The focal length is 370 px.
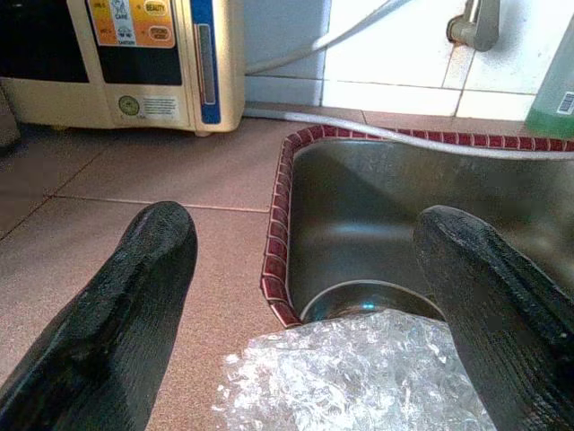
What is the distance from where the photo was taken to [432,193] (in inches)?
19.25

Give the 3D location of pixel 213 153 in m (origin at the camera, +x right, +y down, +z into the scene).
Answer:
(-0.079, -0.064, 0.374)

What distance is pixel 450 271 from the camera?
8.7 cm

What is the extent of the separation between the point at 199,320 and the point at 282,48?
388 mm

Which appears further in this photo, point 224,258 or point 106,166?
point 106,166

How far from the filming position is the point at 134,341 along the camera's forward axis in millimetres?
63

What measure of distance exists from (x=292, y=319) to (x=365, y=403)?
0.085 metres

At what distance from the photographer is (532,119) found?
0.479 meters

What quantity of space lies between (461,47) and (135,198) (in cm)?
43.9

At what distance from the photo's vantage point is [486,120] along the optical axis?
1.678 feet

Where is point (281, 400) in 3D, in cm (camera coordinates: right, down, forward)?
(-0.3, 6.9, 13.5)

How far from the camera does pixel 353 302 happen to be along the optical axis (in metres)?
0.425

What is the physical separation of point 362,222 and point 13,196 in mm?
393

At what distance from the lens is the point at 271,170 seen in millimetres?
358

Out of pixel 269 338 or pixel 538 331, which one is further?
pixel 269 338

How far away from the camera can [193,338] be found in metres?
0.197

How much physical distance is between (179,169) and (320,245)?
21.9cm

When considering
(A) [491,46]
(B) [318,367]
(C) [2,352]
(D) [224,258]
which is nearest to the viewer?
(B) [318,367]

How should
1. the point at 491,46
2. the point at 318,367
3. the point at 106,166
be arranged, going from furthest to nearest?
1. the point at 491,46
2. the point at 106,166
3. the point at 318,367

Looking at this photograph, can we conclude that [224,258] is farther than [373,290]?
No

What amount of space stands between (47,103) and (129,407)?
0.377 m

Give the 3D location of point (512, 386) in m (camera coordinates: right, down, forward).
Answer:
(0.040, 0.031, 0.065)

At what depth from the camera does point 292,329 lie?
15.9cm
